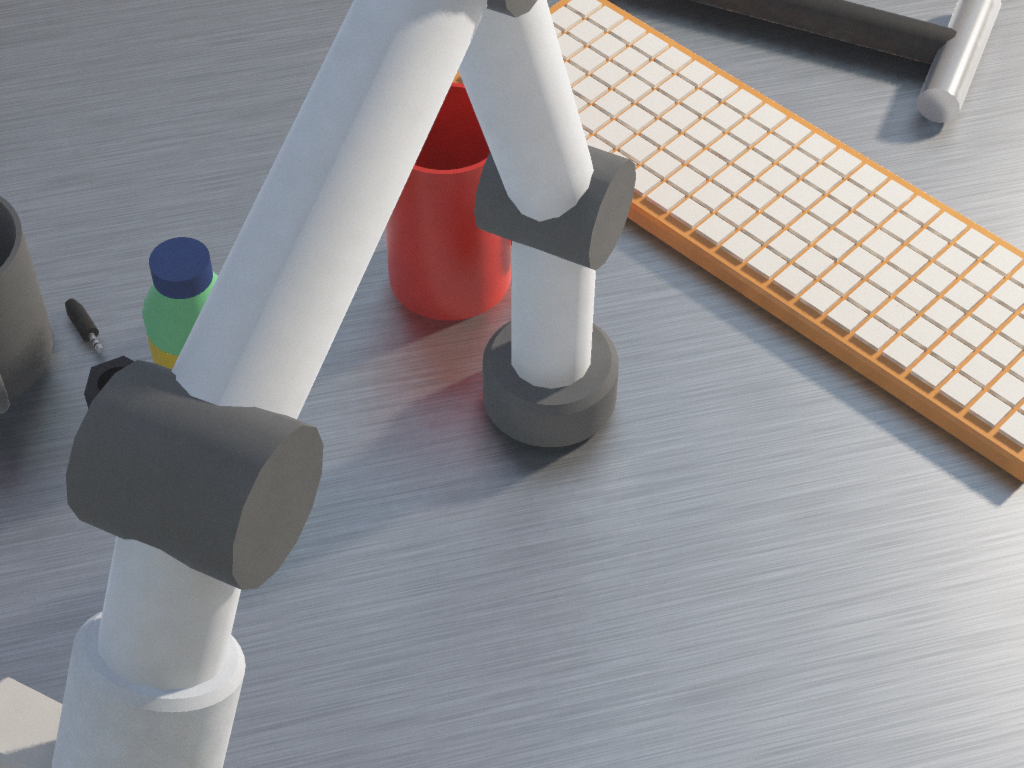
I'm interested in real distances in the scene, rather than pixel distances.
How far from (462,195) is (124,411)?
423mm

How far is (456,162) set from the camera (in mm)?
1028

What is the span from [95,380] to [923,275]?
0.46 metres

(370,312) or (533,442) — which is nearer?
(533,442)

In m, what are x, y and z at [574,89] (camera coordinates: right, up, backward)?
(0.039, 0.182, -1.128)

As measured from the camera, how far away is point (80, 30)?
1.19m

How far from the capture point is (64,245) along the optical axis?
3.499 ft

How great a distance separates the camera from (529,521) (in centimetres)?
94.5

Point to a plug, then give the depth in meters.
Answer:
[83,323], 1.016 meters

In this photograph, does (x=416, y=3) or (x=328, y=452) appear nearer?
(x=416, y=3)

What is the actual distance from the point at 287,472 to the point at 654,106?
0.61 metres

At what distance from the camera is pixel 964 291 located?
1.02 meters

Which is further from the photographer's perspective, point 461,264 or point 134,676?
point 461,264

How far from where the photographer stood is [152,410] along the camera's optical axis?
21.96 inches

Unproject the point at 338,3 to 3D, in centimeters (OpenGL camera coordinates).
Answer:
(-11.4, 25.1, -120.5)

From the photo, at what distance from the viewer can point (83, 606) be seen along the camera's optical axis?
911mm

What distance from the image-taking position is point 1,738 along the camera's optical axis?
0.64 meters

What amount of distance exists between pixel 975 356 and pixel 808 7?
293 millimetres
